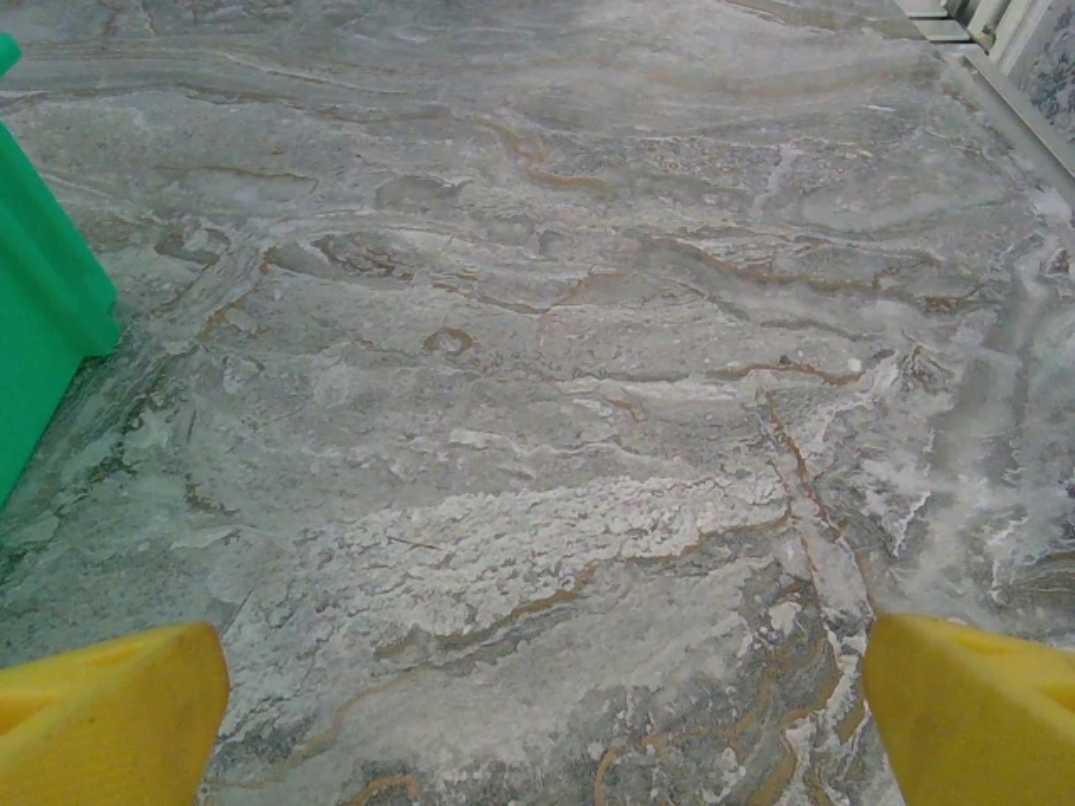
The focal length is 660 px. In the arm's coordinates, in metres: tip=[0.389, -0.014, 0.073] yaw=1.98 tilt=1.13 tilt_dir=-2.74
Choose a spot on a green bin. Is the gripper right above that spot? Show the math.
Green bin: at (42, 319)
Going straight down, the gripper lands at: (545, 741)
Offset right in the picture ≈ -0.134 m
Offset up in the picture ≈ 0.098 m
Picture right, in the arm's axes = (cos(yaw), sin(yaw)) = (cos(1.98), sin(1.98)) = (-0.398, 0.917)
Picture up, in the arm's axes = (-sin(yaw), cos(yaw)) = (-0.917, -0.398)
Move = offset right × picture right + offset up × picture up = -0.134 × (-0.398, 0.917) + 0.098 × (-0.917, -0.398) = (-0.037, -0.162) m
Goal = tip + move = (0.389, -0.014) + (-0.037, -0.162) = (0.352, -0.176) m
Distance to move = √((-0.037)² + (-0.162)²) = 0.166 m
Lined up (within 0.02 m)? 0.166 ≥ 0.02, so no
